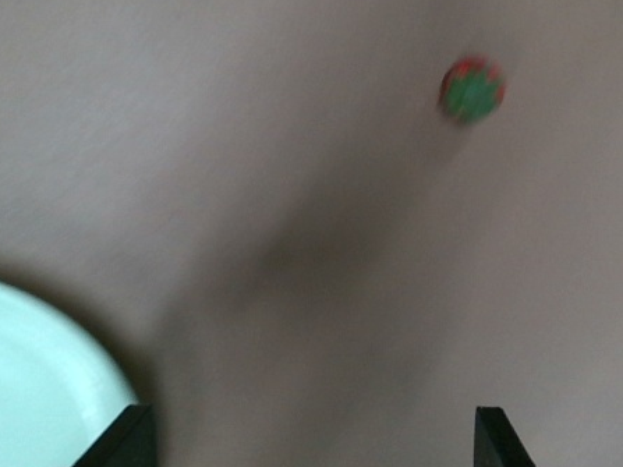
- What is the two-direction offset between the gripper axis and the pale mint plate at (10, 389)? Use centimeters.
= left 14.5 and down 2.5
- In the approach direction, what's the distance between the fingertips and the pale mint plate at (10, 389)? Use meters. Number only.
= 0.078
